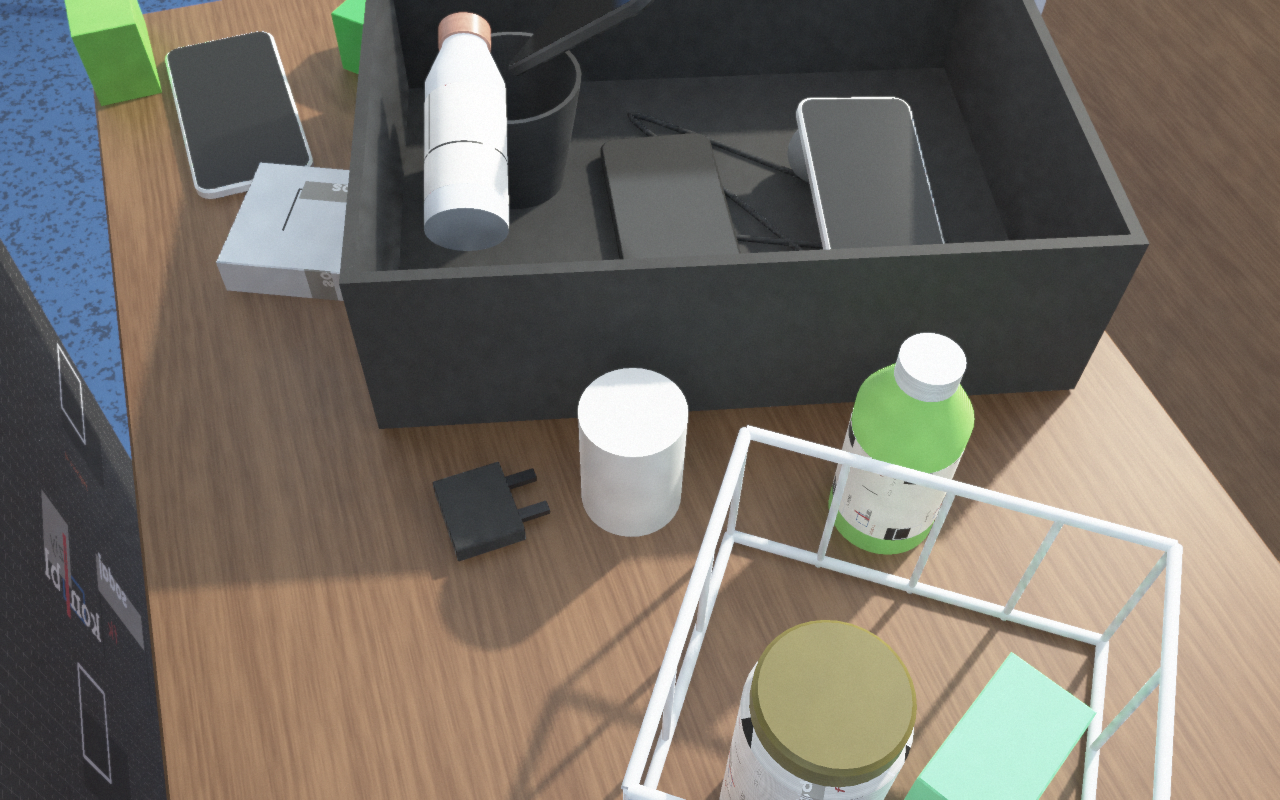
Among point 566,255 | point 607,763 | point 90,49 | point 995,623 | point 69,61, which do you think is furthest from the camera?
point 69,61

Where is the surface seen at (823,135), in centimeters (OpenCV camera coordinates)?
(11.5, -16.5, 73.4)

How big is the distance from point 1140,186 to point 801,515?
2.282 ft

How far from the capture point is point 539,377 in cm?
63.3

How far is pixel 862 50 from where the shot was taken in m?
0.837

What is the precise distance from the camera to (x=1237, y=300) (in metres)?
1.050

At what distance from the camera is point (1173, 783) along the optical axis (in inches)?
21.57

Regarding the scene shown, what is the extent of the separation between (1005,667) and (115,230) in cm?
59.4

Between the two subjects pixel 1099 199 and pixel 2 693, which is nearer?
pixel 1099 199

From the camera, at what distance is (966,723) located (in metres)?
0.469

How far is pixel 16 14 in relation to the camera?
6.824ft

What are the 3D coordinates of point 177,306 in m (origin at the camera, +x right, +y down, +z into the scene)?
(-0.280, -0.057, 0.712)

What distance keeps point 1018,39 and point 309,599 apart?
1.728 feet

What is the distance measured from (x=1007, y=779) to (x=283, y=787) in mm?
319

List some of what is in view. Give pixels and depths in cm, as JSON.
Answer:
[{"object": "jar", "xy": [822, 718], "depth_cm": 42.0}, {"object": "box", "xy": [288, 233], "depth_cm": 71.4}]

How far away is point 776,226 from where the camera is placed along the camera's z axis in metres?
0.755

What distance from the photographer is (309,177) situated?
0.744m

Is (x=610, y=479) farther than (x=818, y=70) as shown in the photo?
No
